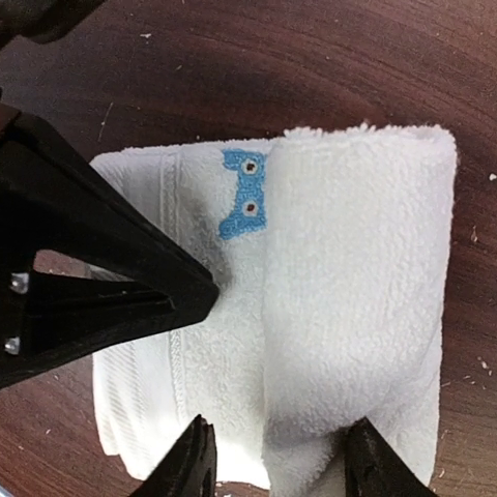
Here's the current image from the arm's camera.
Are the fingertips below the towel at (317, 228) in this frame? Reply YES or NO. YES.
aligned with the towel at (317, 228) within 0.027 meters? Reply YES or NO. NO.
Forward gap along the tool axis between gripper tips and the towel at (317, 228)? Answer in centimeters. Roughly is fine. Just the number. 2
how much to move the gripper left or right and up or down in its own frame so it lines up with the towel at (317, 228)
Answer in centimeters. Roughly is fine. right: 1, up: 6
